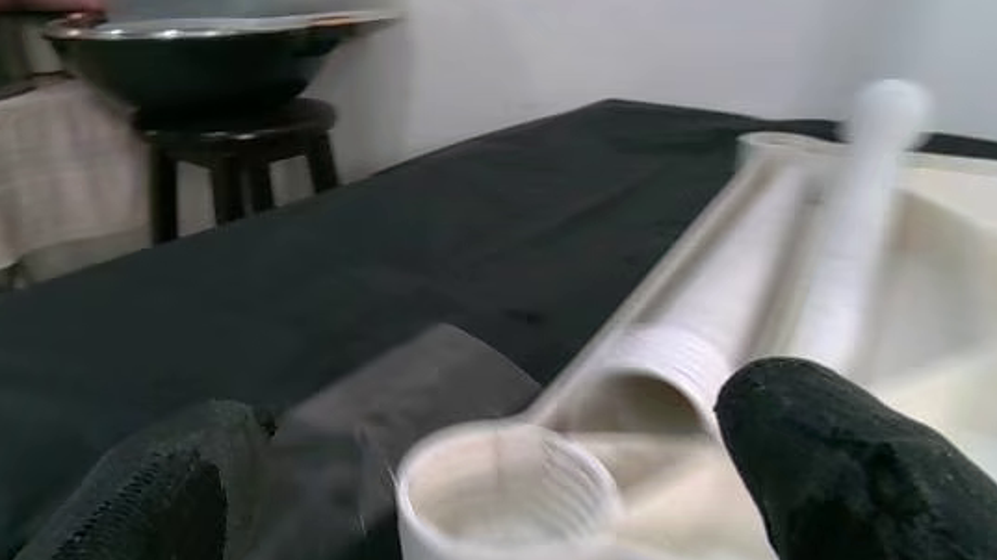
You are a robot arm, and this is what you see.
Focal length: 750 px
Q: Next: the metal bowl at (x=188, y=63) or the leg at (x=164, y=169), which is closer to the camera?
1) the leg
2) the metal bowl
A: 2
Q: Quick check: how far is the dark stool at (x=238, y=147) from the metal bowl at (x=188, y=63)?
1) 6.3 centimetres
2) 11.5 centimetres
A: 2
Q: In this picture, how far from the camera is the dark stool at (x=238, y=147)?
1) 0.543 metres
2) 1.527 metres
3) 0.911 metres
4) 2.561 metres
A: 3
